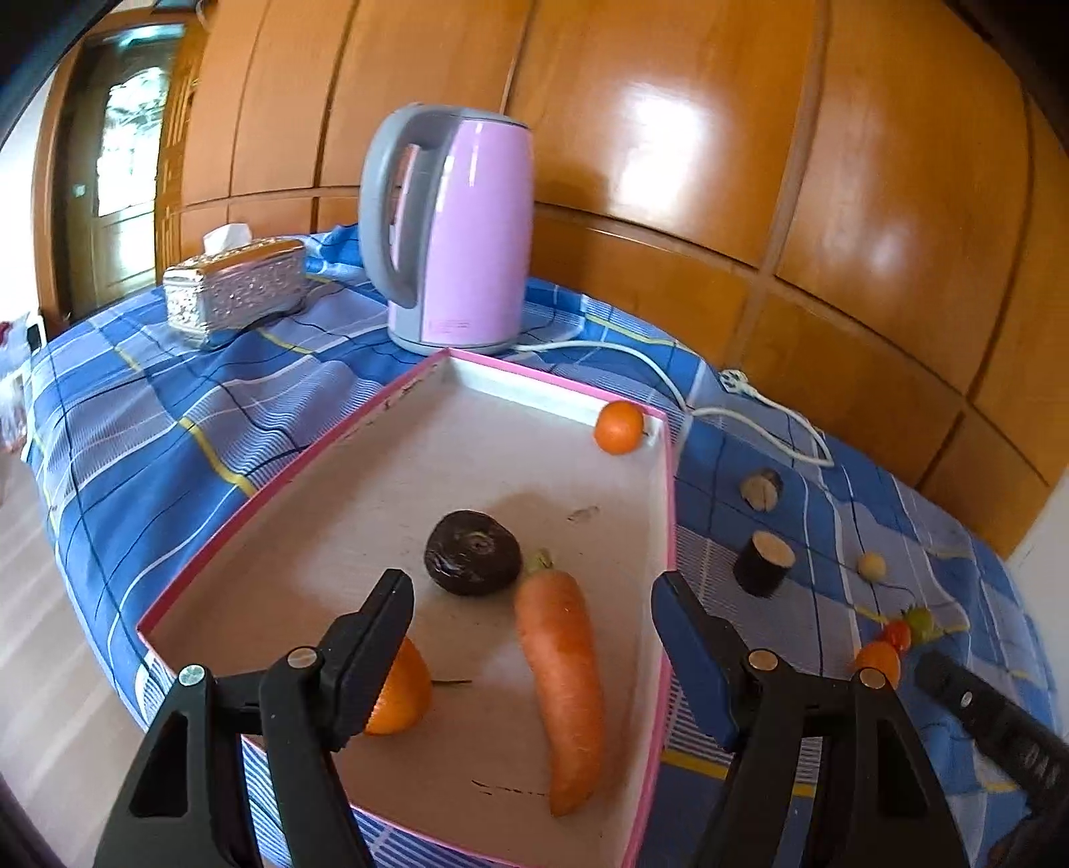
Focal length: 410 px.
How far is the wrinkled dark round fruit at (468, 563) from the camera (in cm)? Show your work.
Physical size ≈ 3.9 cm
Endpoints: (451, 593), (495, 520)
Size in the image = √((495 - 451)² + (593 - 520)²) = 85 px
Depth = focal length × physical size / size in the image = 410 × 3.9 / 85 = 18.8 cm
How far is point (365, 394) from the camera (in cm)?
30.5
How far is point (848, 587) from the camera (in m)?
0.239
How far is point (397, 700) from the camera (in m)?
0.107
